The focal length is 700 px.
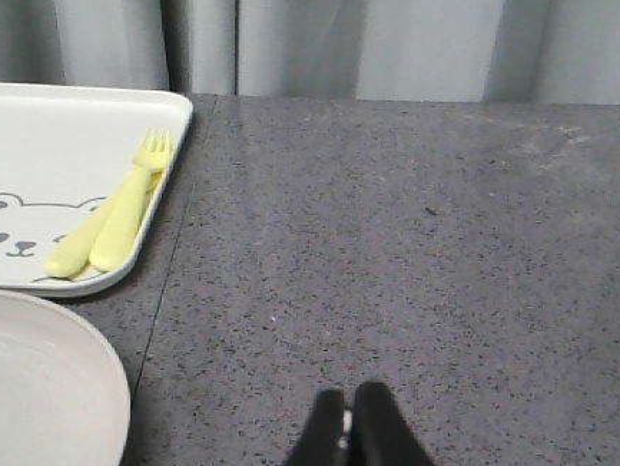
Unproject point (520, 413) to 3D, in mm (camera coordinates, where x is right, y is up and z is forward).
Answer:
(103, -88, 339)

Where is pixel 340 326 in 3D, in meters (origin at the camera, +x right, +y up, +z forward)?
(0.017, -0.052, 0.390)

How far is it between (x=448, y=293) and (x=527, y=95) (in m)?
0.34

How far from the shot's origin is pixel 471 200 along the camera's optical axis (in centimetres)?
50.8

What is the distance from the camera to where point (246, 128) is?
0.59 metres

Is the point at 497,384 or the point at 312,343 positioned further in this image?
the point at 312,343

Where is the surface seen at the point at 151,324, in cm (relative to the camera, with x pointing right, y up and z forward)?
(-8.6, -5.0, 38.8)

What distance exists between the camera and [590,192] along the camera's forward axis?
52.0 centimetres

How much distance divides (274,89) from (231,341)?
335 millimetres

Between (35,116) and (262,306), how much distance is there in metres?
0.30

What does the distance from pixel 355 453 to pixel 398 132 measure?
523 millimetres

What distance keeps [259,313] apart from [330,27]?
0.34 metres

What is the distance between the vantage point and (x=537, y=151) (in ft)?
1.89

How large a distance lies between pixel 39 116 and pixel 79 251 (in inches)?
8.28

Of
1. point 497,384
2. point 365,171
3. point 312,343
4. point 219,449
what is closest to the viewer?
point 219,449

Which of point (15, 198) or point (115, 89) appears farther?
point (115, 89)

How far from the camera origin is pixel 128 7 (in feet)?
1.99

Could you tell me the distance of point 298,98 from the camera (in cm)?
64.8

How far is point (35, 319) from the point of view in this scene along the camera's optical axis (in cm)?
36.0

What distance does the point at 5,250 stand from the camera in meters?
0.43

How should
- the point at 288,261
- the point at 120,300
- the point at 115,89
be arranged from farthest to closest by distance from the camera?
the point at 115,89, the point at 288,261, the point at 120,300

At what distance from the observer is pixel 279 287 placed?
0.42m
